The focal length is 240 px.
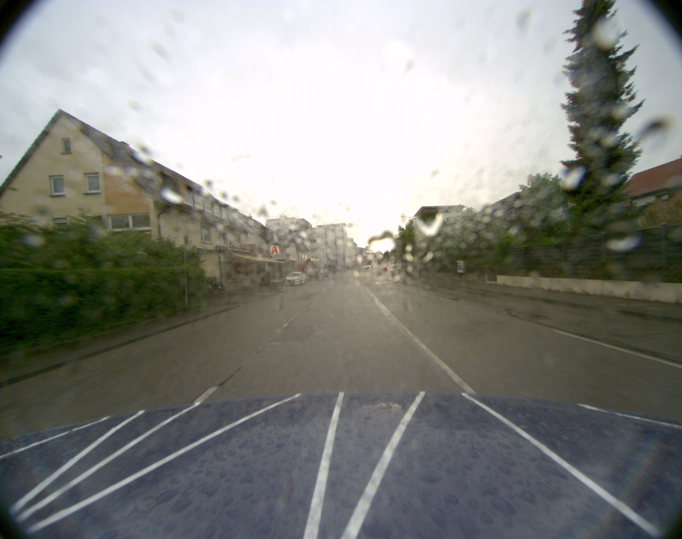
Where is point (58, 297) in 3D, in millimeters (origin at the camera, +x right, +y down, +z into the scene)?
(-6414, 567, 5405)

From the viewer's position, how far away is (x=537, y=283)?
1265cm

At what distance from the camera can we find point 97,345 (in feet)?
19.4

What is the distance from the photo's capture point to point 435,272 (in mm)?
28256

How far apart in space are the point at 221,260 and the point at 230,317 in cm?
1082

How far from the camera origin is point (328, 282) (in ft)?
101

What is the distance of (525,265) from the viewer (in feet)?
48.3

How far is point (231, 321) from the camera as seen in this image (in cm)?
849

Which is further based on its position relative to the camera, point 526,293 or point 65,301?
point 526,293

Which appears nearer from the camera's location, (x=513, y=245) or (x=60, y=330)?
(x=60, y=330)

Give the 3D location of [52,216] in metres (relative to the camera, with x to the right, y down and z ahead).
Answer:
(-17.93, -3.41, 14.82)

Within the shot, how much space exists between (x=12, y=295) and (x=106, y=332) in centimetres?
227

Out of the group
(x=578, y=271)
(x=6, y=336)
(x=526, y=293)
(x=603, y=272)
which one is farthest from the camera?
(x=526, y=293)

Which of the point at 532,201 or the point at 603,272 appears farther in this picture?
the point at 532,201

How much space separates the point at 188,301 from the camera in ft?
32.6

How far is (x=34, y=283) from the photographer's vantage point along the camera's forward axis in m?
5.11

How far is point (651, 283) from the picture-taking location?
7.87 m

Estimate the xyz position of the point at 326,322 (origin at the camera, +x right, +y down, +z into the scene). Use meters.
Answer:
(-0.52, 1.62, 7.78)

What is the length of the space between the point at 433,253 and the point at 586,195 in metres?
14.4

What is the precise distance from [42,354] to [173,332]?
2.37 m

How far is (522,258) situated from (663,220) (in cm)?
604

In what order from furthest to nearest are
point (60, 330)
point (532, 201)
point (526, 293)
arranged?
point (532, 201) → point (526, 293) → point (60, 330)

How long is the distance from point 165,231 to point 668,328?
22028 millimetres
